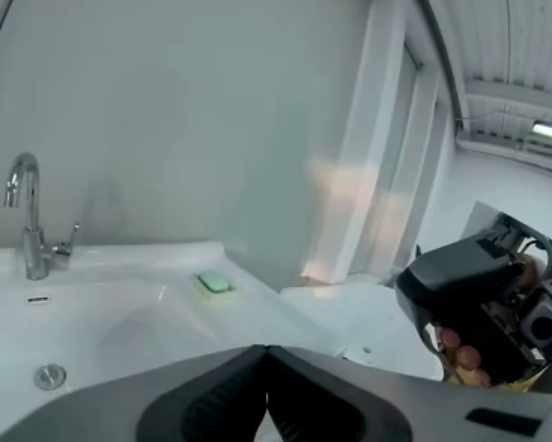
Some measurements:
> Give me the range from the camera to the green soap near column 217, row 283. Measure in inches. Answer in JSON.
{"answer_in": 21.2}
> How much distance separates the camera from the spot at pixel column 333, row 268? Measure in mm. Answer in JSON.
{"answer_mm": 1356}
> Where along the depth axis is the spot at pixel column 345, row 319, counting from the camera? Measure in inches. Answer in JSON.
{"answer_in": 33.5}
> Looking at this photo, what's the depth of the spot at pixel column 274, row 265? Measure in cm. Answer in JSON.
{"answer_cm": 114.6}
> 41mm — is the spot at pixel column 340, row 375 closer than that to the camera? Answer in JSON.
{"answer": false}
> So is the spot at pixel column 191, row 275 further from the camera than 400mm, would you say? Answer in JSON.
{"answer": true}
